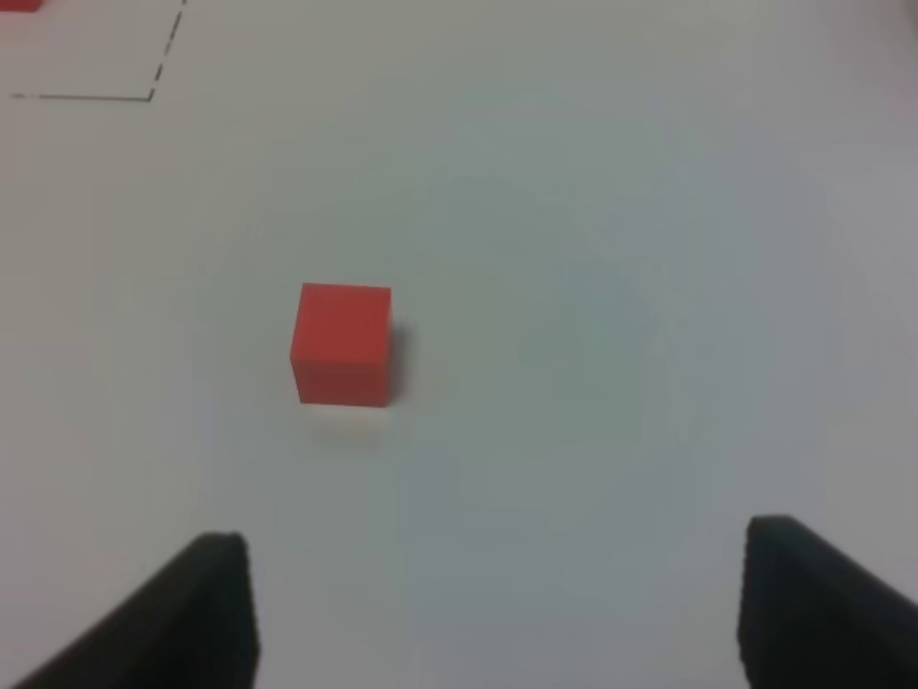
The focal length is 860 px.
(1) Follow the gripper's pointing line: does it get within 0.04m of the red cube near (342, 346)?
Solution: No.
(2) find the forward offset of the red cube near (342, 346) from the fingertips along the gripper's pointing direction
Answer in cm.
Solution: 24.9cm along the approach axis.
